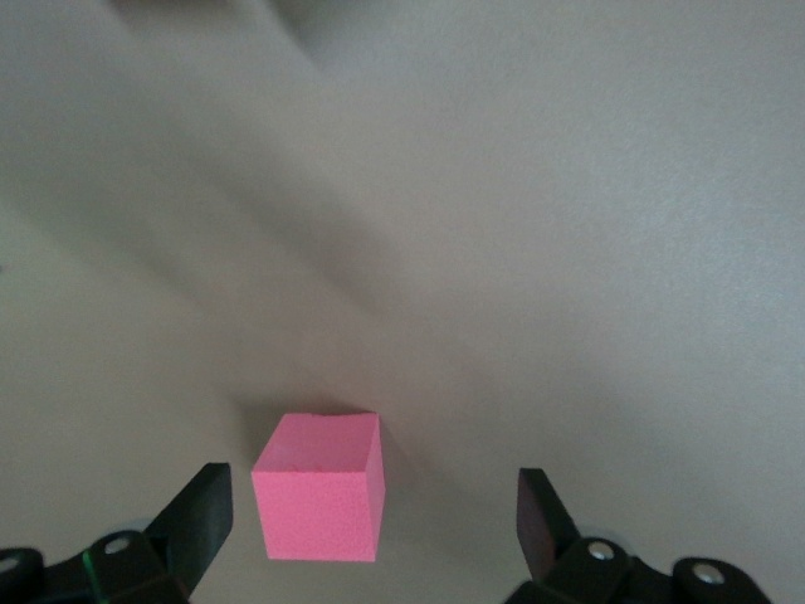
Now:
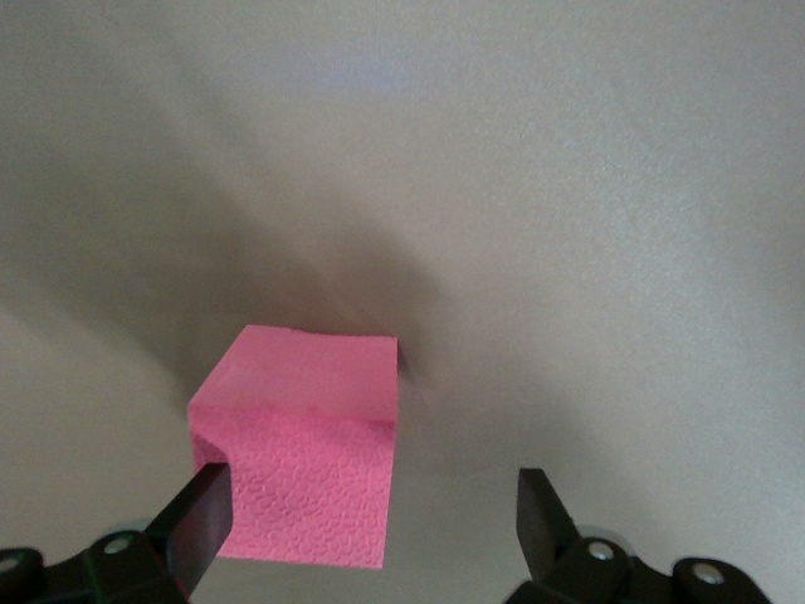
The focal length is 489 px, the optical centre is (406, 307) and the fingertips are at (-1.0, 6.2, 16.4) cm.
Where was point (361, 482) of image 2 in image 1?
[352, 508]
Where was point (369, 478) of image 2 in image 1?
[356, 506]
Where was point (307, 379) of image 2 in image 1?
[317, 448]
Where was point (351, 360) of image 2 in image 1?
[347, 433]
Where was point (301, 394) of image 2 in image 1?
[313, 458]
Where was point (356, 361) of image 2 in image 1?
[350, 434]
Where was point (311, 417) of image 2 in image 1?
[318, 473]
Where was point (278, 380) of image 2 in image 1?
[301, 451]
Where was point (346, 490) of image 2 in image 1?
[344, 513]
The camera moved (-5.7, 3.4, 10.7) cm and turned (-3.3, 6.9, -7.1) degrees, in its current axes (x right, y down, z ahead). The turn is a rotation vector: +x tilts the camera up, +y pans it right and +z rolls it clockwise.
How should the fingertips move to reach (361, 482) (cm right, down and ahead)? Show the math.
Same point in image 1: (352, 508)
Lens distortion: small
With the camera's turn undone = (352, 508) rotated by (3.3, -6.9, 7.1) degrees = (270, 468)
Shift in x = 270 - 361 = -91 px
Pixels from centre = 270 - 406 = -136 px
Depth = (focal length * move right - pixels from centre * move ahead) / shift = (489 * (-5.7) - (-136) * 10.7) / (-91) = (-2787.3 - (-1455.2)) / (-91) = -1332.1 / (-91) = 14.6 cm
Right of the camera = (x - centre x) * depth / focal length = (361 - 406) * 14.6 / 489 = -1.3 cm
Down from the camera = (y - centre y) * depth / focal length = (482 - 307) * 14.6 / 489 = 5.2 cm
Offset = (right, down, depth) - fingertips = (-1.3, 5.2, 14.6) - (-1.0, 6.2, 16.4) = (-0.3, -1.0, -1.8) cm
If I closed now, would that point be between the fingertips? maybe
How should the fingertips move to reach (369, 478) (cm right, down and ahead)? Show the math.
Same point in image 1: (356, 506)
Lens distortion: small
With the camera's turn undone = (356, 506) rotated by (3.3, -6.9, 7.1) degrees = (275, 467)
Shift in x = 275 - 369 = -94 px
Pixels from centre = 275 - 406 = -131 px
Depth = (focal length * move right - pixels from centre * move ahead) / shift = (489 * (-5.7) - (-131) * 10.7) / (-94) = (-2787.3 - (-1401.7)) / (-94) = -1385.6 / (-94) = 14.7 cm
Right of the camera = (x - centre x) * depth / focal length = (369 - 406) * 14.7 / 489 = -1.1 cm
Down from the camera = (y - centre y) * depth / focal length = (478 - 307) * 14.7 / 489 = 5.1 cm
Offset = (right, down, depth) - fingertips = (-1.1, 5.1, 14.7) - (-1.0, 6.2, 16.4) = (-0.1, -1.1, -1.7) cm
If I closed now, would that point be between the fingertips? maybe
